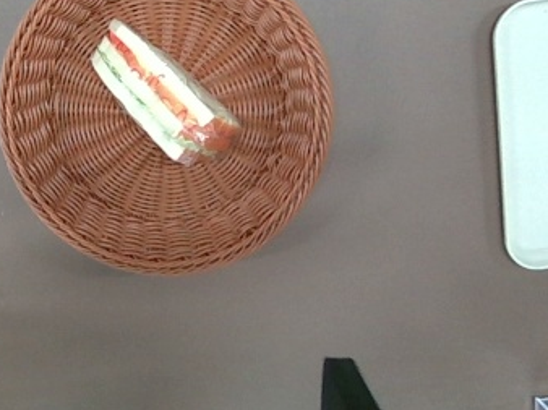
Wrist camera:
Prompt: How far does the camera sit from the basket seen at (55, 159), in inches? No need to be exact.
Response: 24

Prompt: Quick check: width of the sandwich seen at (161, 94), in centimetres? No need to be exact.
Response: 5

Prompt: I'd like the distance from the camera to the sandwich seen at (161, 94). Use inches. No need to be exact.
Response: 19

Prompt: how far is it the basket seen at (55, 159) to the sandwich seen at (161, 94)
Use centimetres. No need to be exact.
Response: 15

